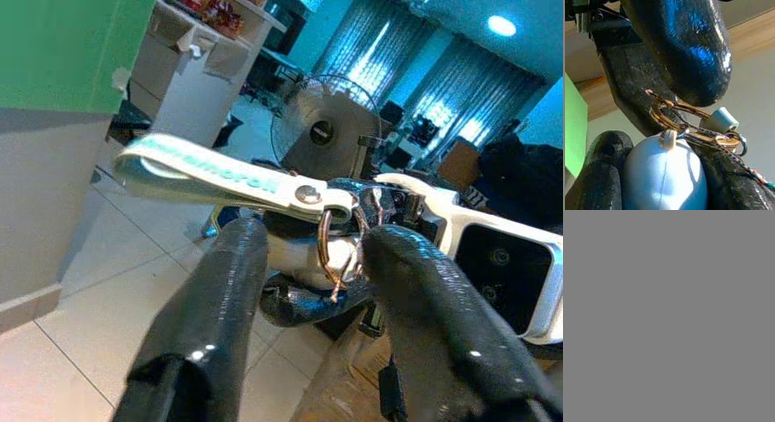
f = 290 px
The estimated depth of the blue fob seen at (663, 202) from the camera is 7 centimetres.
In this photo, of the spot at pixel (598, 5) and the spot at pixel (766, 57), the more distant one is the spot at pixel (766, 57).
The actual distance between the spot at pixel (598, 5) and the spot at pixel (701, 137) is close to 8 centimetres.
Looking through the camera, the spot at pixel (637, 209) is about 7 centimetres away.
In this image, the depth of the spot at pixel (581, 184) is roughly 7 centimetres.
As the crow flies, the spot at pixel (650, 150) to the spot at pixel (766, 57) is 101 centimetres.
Taking depth into account, the spot at pixel (581, 184) and the blue fob seen at (663, 202) are 2 centimetres apart.
The z-distance from the camera to the spot at pixel (650, 150) is 7 centimetres.
